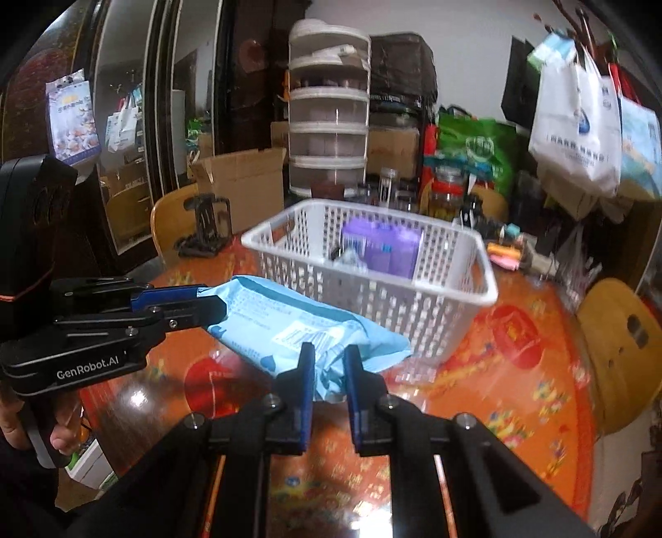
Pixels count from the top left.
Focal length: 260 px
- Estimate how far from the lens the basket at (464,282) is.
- Approximately 0.34 m.
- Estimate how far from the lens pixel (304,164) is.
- Approximately 0.65 m.
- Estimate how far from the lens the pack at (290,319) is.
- Approximately 0.13 m.
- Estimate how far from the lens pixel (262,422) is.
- Approximately 0.06 m.
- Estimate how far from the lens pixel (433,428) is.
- Approximately 0.06 m.
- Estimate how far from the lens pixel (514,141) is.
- Approximately 0.75 m.
